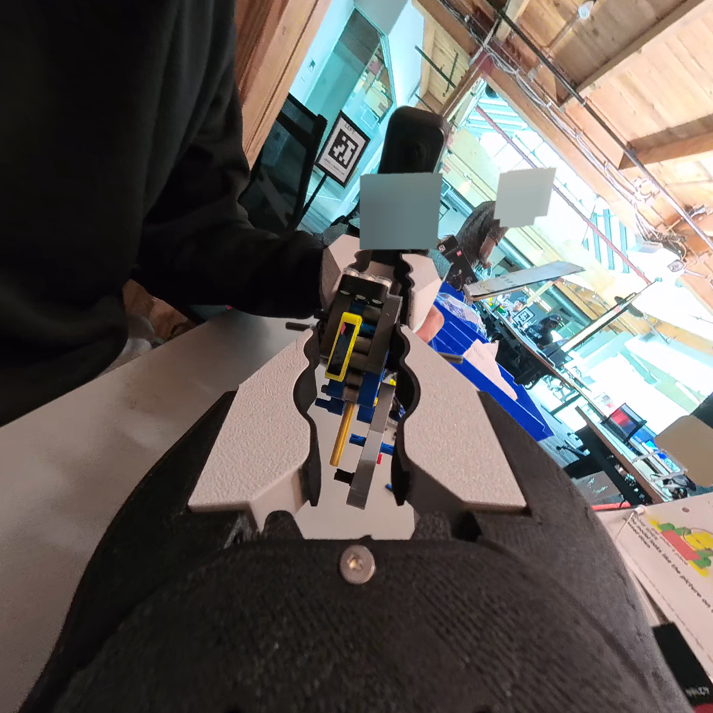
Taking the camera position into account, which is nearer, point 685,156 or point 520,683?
point 520,683

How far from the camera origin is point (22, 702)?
12.1cm

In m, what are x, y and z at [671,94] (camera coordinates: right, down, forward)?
(3.283, -2.730, 3.117)

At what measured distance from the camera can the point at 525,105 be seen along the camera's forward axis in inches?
158.65

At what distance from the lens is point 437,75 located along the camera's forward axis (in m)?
4.936

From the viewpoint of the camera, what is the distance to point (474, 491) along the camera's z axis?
65mm

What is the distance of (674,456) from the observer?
156.6cm

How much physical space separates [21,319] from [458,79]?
6346 millimetres

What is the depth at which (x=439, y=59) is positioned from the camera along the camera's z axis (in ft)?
15.056

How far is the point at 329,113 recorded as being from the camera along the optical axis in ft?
14.629

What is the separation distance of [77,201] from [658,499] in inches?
84.29

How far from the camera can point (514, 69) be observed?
12.241ft

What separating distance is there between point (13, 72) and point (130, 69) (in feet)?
0.185

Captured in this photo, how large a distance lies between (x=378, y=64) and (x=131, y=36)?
19.497 ft

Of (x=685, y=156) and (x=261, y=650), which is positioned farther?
(x=685, y=156)

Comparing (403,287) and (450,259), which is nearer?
(403,287)

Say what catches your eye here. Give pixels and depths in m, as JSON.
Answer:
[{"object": "long grey beam", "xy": [366, 455], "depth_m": 0.143}, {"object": "yellow axle", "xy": [341, 436], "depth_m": 0.147}, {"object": "small brick-built assembly", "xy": [358, 347], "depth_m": 0.138}]

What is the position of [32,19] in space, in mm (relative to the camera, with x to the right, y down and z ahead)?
(-155, -161, 143)
